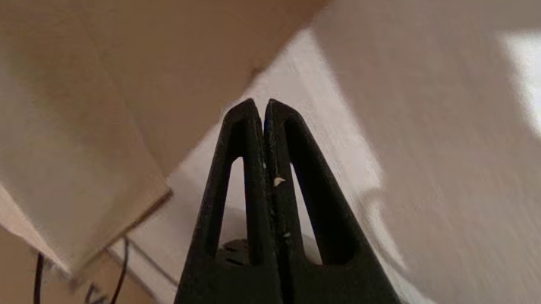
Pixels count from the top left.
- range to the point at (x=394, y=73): 23.6 centimetres
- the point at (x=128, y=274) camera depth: 124.9 centimetres
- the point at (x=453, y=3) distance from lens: 19.0 centimetres
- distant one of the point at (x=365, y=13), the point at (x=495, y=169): the point at (x=495, y=169)
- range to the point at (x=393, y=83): 24.2 centimetres
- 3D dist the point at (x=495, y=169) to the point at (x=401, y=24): 9.2 centimetres
